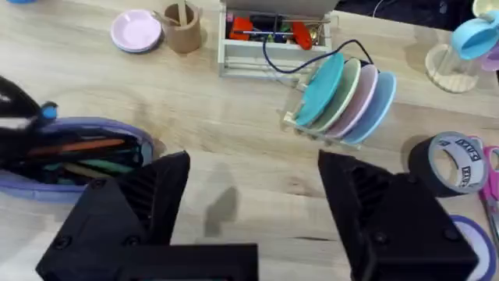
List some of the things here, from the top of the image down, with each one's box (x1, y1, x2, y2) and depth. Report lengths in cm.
white tool box: [218, 0, 339, 80], 47.5 cm
wooden cup: [165, 2, 201, 54], 44.9 cm
colorful plastic plate: [111, 10, 162, 52], 47.5 cm
colorful plastic plate: [451, 10, 499, 59], 44.1 cm
colorful plastic plate: [296, 53, 344, 126], 39.2 cm
colorful plastic plate: [310, 59, 361, 132], 36.6 cm
colorful plastic plate: [326, 65, 378, 137], 36.2 cm
dish rack: [281, 65, 396, 150], 36.6 cm
colorful plastic plate: [343, 73, 396, 144], 36.4 cm
purple pencil case: [0, 117, 154, 203], 29.9 cm
black duct tape roll: [409, 132, 488, 197], 44.3 cm
orange pencil: [28, 139, 125, 155], 37.4 cm

